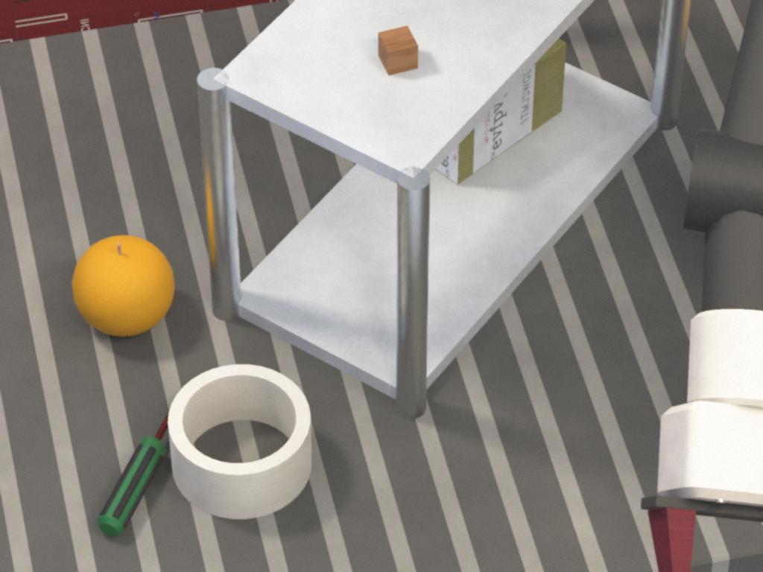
the surface at (x=702, y=265) range from camera (cm): 205
viewer distance to the cube seen at (x=398, y=50) (cm): 184
the screwdriver seen at (x=133, y=483) z distance from camera (cm): 190
camera range to the surface at (x=491, y=258) (cm): 204
depth at the surface at (x=619, y=153) (cm): 211
